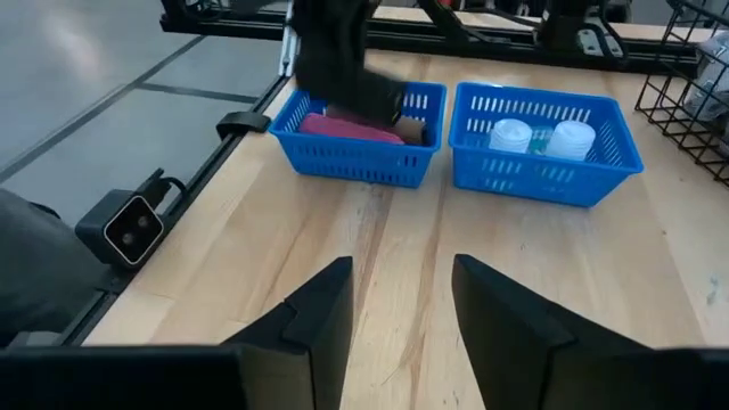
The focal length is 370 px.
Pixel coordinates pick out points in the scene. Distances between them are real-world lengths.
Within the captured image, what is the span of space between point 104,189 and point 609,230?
1876mm

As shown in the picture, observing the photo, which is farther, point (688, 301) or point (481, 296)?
point (688, 301)

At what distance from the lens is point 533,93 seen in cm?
36.6

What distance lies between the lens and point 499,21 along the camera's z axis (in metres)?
0.593

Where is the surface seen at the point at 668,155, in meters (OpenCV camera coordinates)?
(0.316, -0.055, 0.382)

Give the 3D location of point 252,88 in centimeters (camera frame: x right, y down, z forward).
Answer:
(-67.6, -71.0, 218.5)

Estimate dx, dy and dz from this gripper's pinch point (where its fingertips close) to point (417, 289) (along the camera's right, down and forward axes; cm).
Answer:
(2.9, 4.4, 17.1)

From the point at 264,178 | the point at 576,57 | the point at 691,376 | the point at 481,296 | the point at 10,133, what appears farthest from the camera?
the point at 10,133

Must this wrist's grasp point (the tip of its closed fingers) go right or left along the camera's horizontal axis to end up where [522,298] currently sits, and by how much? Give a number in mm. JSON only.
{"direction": "right", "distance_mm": 22}

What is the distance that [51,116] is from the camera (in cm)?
202.5

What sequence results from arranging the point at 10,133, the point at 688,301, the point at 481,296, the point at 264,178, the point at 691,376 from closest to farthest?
the point at 691,376 → the point at 481,296 → the point at 688,301 → the point at 264,178 → the point at 10,133

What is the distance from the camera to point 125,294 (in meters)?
0.282

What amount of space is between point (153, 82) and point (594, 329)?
270.7 cm

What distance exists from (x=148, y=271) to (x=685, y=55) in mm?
682

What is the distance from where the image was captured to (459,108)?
0.367 metres

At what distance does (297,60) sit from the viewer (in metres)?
0.307

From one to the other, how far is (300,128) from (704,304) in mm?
357

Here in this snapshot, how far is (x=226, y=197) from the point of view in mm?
352

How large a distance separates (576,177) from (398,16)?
0.444m

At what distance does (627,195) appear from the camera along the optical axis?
0.344 metres

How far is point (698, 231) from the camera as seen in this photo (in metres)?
0.312

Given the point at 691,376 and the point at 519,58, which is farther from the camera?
the point at 519,58

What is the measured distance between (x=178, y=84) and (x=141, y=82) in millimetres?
253

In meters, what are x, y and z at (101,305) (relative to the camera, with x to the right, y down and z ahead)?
(-0.201, 0.075, 0.278)

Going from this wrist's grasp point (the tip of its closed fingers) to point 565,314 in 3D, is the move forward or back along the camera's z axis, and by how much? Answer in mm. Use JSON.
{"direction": "back", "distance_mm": 41}

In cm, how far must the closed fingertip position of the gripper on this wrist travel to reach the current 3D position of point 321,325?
4.7
